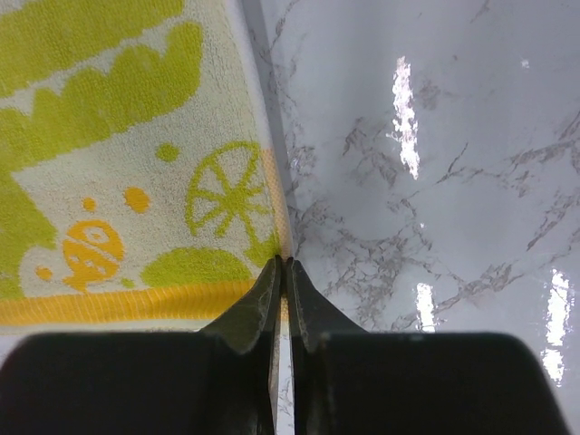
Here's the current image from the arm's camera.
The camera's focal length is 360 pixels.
> Which one is farther, camera-wise: the spot at pixel (x=329, y=221) or the spot at pixel (x=84, y=257)?
the spot at pixel (x=84, y=257)
> Compared with the spot at pixel (x=287, y=398), is the spot at pixel (x=138, y=77) farther from the camera?
no
> How far off is the spot at pixel (x=329, y=221) from the spot at pixel (x=84, y=257)?
0.120m
> Determine whether the spot at pixel (x=553, y=78) is positioned farther from the camera than the spot at pixel (x=490, y=238).
no
> The spot at pixel (x=159, y=52) is how far from the camera?
0.122m
> Next, the distance between the spot at pixel (x=490, y=238) and the spot at pixel (x=138, y=77).
0.148m
